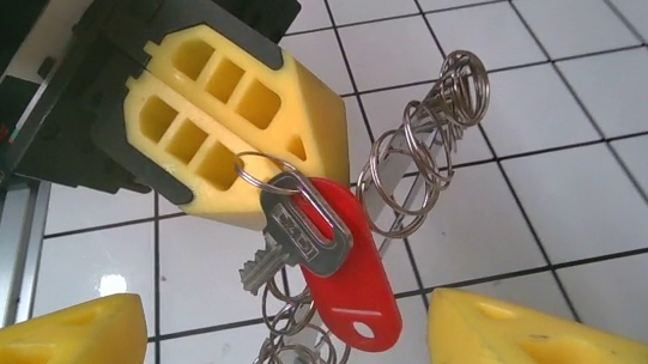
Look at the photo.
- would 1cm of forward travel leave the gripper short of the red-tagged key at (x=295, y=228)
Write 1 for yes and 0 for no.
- 1
